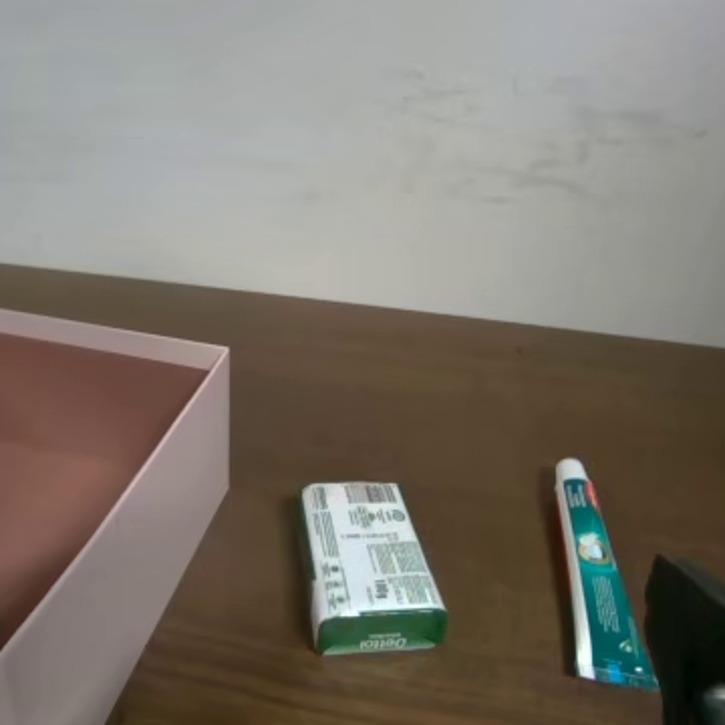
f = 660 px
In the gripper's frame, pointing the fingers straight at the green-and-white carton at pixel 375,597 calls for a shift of 3 cm to the right and 14 cm down.
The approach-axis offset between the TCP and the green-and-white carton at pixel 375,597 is 14 cm.
